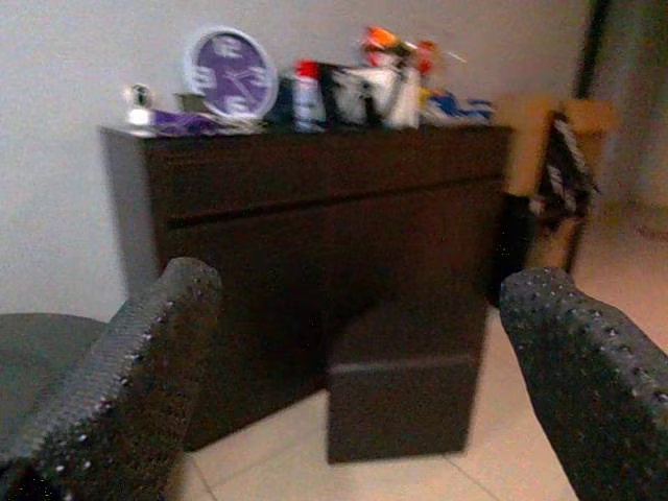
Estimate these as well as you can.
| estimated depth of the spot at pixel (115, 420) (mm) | 64 |
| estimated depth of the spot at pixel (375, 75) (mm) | 1252 |
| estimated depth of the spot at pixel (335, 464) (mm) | 1080 |
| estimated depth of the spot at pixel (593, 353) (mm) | 70 |
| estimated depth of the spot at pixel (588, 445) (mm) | 72 |
